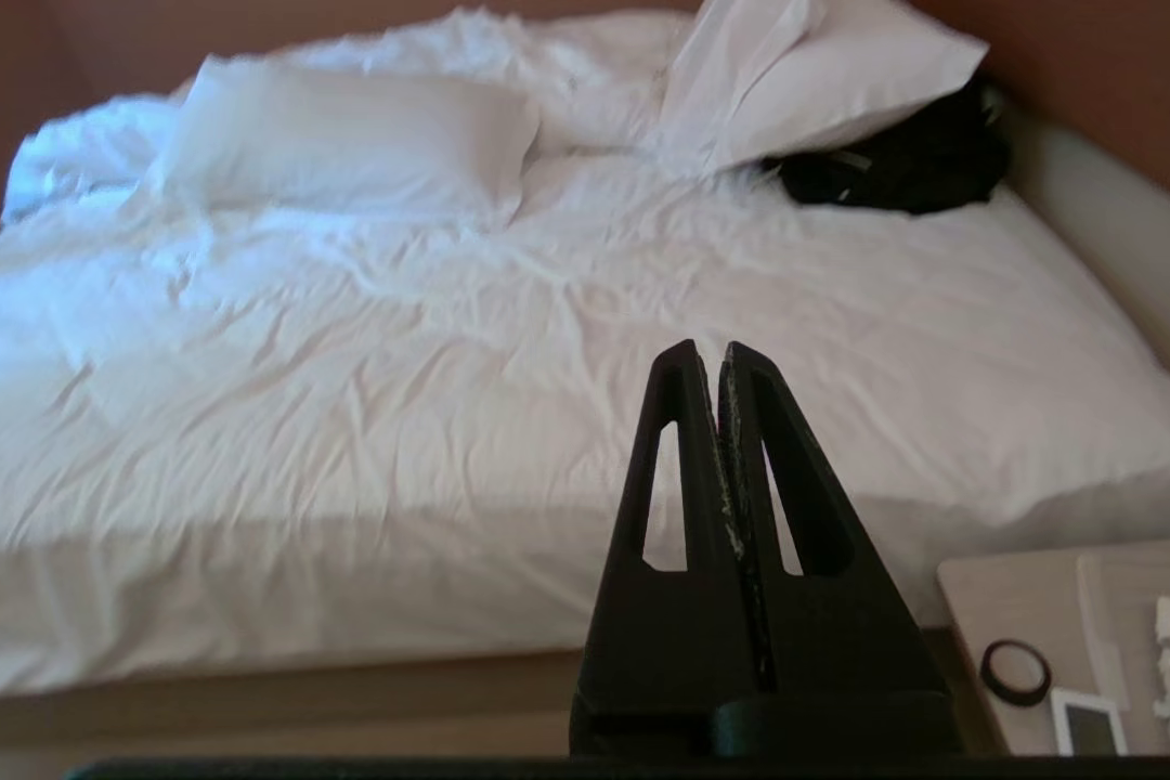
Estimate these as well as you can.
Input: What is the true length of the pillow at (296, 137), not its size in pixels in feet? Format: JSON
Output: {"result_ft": 2.3}
